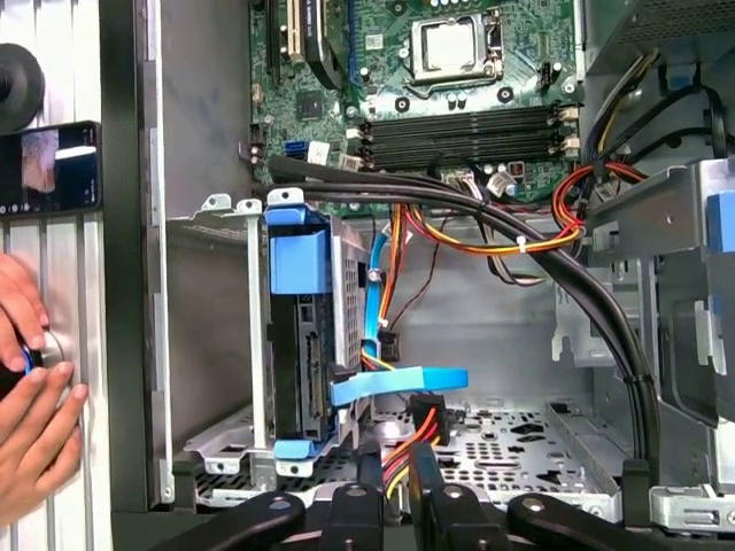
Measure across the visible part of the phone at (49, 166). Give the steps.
Actual size ≈ 7.9 cm
Endpoints: (48, 126), (51, 215)
Size in the image = √((51 − 48)² + (215 − 126)²) = 89 px
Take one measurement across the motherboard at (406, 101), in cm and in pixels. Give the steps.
Actual size ≈ 24.6 cm
Endpoints: (252, 101), (579, 101)
Size in the image = 579 − 252 = 327 px
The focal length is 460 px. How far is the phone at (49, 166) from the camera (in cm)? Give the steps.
Depth = focal length × actual size / size in the image = 460 × 7.9 / 89 = 40.8 cm
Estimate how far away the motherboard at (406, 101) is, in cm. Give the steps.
Depth = focal length × actual size / size in the image = 460 × 24.6 / 327 = 34.6 cm
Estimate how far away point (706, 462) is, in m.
0.18
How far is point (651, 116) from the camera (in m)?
0.29
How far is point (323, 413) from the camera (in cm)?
21.4
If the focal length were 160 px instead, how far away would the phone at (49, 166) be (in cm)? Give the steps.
Depth = focal length × actual size / size in the image = 160 × 7.9 / 89 = 14.2 cm
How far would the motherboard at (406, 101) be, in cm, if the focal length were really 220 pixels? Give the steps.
Depth = focal length × actual size / size in the image = 220 × 24.6 / 327 = 16.6 cm
